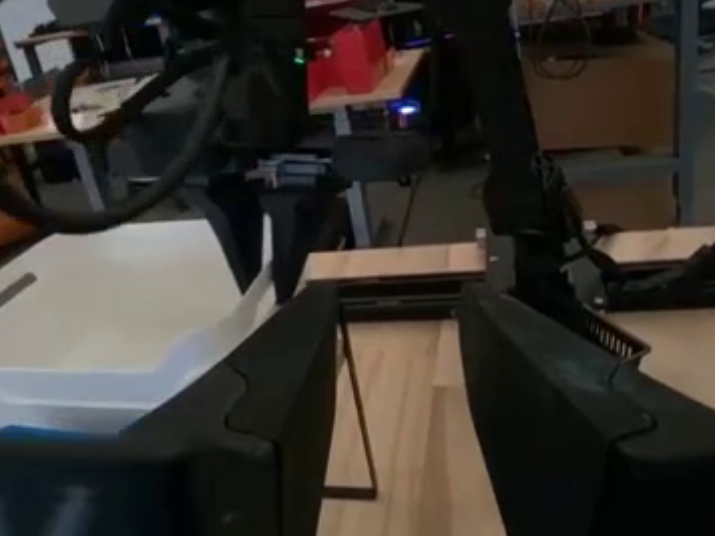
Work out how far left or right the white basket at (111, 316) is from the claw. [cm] Should be 18.8 centimeters left.
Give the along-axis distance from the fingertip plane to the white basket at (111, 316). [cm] Still 32.5 centimeters.
